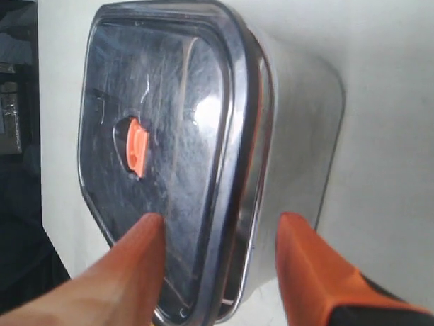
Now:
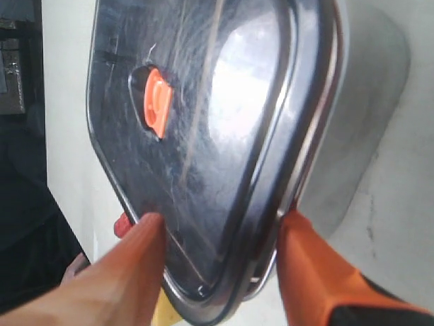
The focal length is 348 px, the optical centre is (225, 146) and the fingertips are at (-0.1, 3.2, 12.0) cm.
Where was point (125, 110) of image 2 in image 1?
[111, 158]
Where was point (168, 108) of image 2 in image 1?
[145, 149]
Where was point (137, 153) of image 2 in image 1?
[122, 196]
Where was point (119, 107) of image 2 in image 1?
[105, 157]
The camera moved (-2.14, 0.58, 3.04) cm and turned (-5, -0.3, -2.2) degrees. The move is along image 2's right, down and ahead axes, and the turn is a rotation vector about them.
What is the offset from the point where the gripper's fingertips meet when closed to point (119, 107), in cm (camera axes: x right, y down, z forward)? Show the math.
Same point in image 1: (105, 157)
Lens distortion: small
Corrected for the turn = (105, 157) rotated by (5, 0.3, 2.2) degrees = (107, 122)
Disparity in y = 122 − 107 = 15 px
Pixels from centre = 122 − 146 = -24 px
Depth = (focal length × move down − pixels from centre × move ahead) / disparity = (348 × 0.58 − (-24) × 3.04) / 15 = (201.84 − (-72.96)) / 15 = 274.8 / 15 = 18.3 cm
Right of the camera = (x − centre x) × depth / focal length = (119 − 225) × 18.3 / 348 = -5.6 cm
Down from the camera = (y − centre y) × depth / focal length = (107 − 146) × 18.3 / 348 = -2.1 cm
Offset = (right, down, depth) − fingertips = (-5.6, -2.1, 18.3) − (-0.1, 3.2, 12.0) = (-5.5, -5.3, 6.3) cm
If I closed now, would that point be between the fingertips? no
